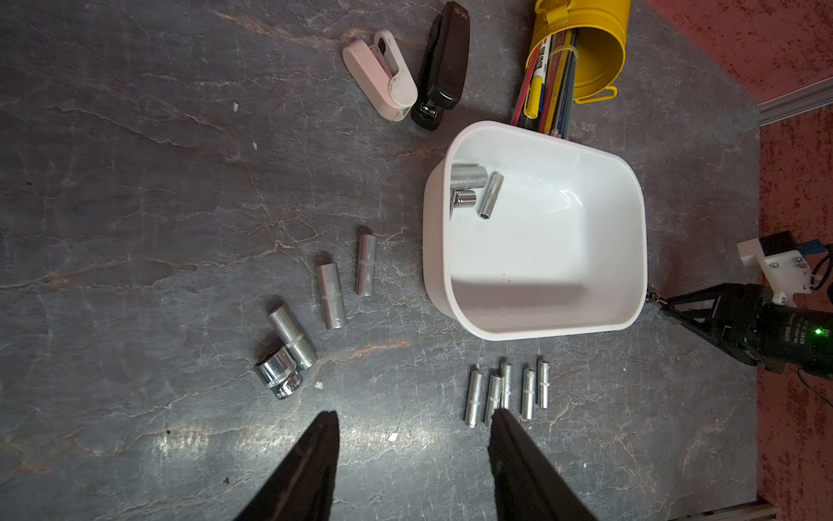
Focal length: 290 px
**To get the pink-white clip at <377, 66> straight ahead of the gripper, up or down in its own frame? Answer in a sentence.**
For pointing at the pink-white clip at <377, 66>, the required vertical shift in the gripper frame is up.

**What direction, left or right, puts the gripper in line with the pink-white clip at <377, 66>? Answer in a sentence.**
For alignment with the pink-white clip at <377, 66>, the direction of travel is left.

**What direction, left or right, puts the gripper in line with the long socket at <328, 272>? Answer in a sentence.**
For alignment with the long socket at <328, 272>, the direction of travel is left.

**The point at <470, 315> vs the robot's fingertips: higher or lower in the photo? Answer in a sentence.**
In the photo, the point at <470, 315> appears higher than the robot's fingertips.

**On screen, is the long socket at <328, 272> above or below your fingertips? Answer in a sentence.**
The long socket at <328, 272> appears above the fingertips in the image.

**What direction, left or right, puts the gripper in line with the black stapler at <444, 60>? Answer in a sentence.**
For alignment with the black stapler at <444, 60>, the direction of travel is right.

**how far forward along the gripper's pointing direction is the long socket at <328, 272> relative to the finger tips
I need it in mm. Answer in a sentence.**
Looking down the gripper's axis, the fingertips are behind the long socket at <328, 272> by 138 mm.

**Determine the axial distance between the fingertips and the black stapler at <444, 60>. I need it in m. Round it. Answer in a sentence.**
Ignoring sideways offset, the black stapler at <444, 60> is ahead of the fingertips along the gripper's axis by 0.23 m.

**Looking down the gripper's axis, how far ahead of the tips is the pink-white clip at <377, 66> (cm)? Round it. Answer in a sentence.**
The forward distance from the fingertips along the approach axis to the pink-white clip at <377, 66> is 22 cm.

